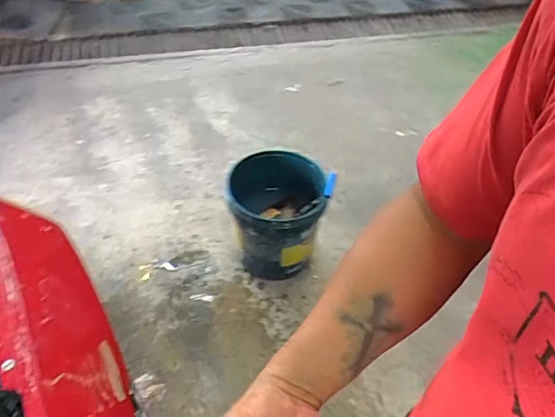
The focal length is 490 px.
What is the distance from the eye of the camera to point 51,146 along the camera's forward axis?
2.082m

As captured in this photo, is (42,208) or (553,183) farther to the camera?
(42,208)

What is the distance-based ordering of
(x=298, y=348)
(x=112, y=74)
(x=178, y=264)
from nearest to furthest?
(x=298, y=348) → (x=178, y=264) → (x=112, y=74)

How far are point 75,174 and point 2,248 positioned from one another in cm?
127.2

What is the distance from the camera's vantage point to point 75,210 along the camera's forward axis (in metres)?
1.843

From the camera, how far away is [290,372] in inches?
17.55

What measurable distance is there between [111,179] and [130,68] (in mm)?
900

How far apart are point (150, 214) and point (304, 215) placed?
2.216 feet

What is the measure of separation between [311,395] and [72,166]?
1.791 metres

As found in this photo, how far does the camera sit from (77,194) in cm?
190.5

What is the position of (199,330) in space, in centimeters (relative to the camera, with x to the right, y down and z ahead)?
(-23.8, 37.3, 151.7)

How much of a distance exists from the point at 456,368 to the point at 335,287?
147mm

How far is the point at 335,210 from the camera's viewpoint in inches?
72.81

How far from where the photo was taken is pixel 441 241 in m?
0.460

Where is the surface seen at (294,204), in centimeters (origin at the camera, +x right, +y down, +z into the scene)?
(5.8, -1.3, 172.5)

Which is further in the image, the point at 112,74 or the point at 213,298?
the point at 112,74

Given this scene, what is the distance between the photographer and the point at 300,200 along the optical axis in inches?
68.13

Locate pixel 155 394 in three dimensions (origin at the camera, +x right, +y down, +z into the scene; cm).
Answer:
(-33.7, 51.3, 136.9)

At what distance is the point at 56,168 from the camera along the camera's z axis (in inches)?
77.57

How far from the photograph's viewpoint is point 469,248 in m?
0.461

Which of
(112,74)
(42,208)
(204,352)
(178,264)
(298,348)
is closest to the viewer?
(298,348)

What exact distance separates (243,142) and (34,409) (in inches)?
64.56

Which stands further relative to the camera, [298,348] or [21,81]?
[21,81]
